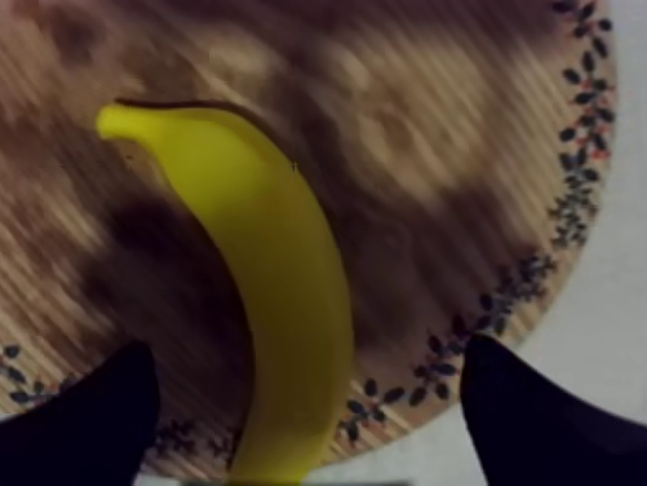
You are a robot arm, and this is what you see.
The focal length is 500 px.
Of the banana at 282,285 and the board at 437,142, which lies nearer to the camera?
the banana
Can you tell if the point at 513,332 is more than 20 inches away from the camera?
nope
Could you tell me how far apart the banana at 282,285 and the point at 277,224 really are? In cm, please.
1.7 centimetres
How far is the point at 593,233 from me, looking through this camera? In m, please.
0.183 metres
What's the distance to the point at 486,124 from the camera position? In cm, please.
16.2 centimetres
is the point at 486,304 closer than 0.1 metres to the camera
nope
